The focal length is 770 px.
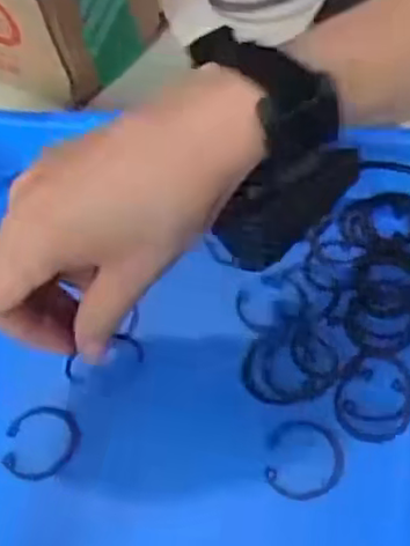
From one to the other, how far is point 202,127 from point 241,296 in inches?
5.16

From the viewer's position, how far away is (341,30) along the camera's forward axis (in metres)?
0.33

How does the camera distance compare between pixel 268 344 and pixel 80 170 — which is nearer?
pixel 80 170

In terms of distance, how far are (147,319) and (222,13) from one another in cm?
27.1

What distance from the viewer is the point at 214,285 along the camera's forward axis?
1.329 feet

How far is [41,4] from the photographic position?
45.4 cm

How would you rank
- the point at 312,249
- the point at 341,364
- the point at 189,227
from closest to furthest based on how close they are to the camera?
the point at 189,227 → the point at 341,364 → the point at 312,249

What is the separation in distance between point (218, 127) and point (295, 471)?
0.524 ft

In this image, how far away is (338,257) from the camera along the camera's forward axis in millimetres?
409

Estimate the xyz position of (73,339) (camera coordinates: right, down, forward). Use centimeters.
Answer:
(-5.6, 2.9, 33.9)

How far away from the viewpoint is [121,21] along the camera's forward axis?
1.719ft

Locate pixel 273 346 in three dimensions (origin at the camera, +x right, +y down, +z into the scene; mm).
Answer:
(34, 36, 378)

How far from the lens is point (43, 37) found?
1.552 ft

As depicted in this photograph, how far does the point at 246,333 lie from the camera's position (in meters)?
0.39

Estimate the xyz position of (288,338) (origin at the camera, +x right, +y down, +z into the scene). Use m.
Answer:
(0.042, 0.032, 0.381)

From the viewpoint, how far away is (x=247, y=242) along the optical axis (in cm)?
33.9

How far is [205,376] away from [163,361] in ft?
0.07

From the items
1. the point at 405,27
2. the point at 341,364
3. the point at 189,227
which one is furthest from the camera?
the point at 341,364

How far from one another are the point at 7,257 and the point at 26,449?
0.352ft

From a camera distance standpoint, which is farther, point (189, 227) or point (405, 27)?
point (405, 27)

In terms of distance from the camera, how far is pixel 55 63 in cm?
48.5

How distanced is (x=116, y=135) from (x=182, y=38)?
270 millimetres
